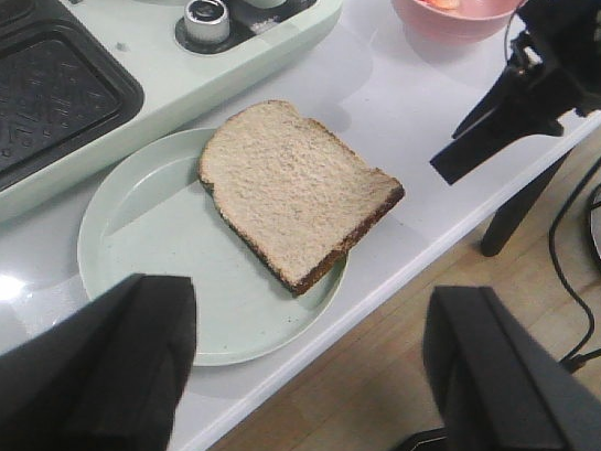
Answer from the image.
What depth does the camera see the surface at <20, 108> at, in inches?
Depth: 14.8 inches.
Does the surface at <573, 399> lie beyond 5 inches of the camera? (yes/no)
no
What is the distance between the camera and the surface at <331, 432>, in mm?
The camera is 1089 millimeters from the surface at <331, 432>.
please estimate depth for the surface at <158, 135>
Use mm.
I'd say 409 millimeters.
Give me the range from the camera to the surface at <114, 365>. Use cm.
It's roughly 8.7 centimeters from the lens.
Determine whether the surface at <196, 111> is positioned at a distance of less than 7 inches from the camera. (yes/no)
no
